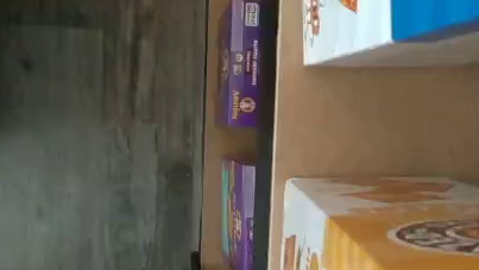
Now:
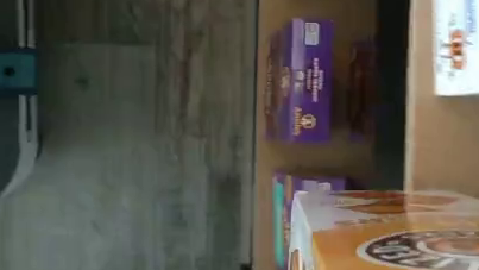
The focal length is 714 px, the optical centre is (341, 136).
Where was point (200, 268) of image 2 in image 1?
[149, 256]
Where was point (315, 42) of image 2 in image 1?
[255, 23]
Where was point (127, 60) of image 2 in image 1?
[74, 42]
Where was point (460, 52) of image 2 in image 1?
[316, 16]
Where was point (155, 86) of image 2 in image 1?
[102, 69]
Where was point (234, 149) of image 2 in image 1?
[185, 135]
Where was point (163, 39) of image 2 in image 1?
[111, 22]
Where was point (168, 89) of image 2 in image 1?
[116, 73]
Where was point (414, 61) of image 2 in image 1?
[282, 28]
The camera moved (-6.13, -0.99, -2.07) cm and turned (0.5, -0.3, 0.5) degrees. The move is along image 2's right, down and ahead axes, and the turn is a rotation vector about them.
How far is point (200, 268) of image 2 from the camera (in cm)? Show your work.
In image 1: (149, 256)
Lens distortion: small
Corrected for the turn = (149, 256) rotated by (-0.5, 0.3, -0.5) degrees = (154, 264)
Parallax in x = 154 − 200 = -46 px
Pixels from centre = 154 − 341 = -187 px
Depth = (focal length × move right − pixels from centre × move ahead) / parallax = (714 × (-6.13) − (-187) × (-2.07)) / (-46) = (-4376.82 − 387.09) / (-46) = -4763.91 / (-46) = 103.6 cm
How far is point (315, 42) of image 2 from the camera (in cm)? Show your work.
In image 1: (255, 23)
Lens distortion: small
Corrected for the turn = (255, 23) rotated by (-0.5, 0.3, -0.5) degrees = (258, 30)
Parallax in x = 258 − 315 = -57 px
Pixels from centre = 258 − 341 = -83 px
Depth = (focal length × move right − pixels from centre × move ahead) / parallax = (714 × (-6.13) − (-83) × (-2.07)) / (-57) = (-4376.82 − 171.81) / (-57) = -4548.63 / (-57) = 79.8 cm
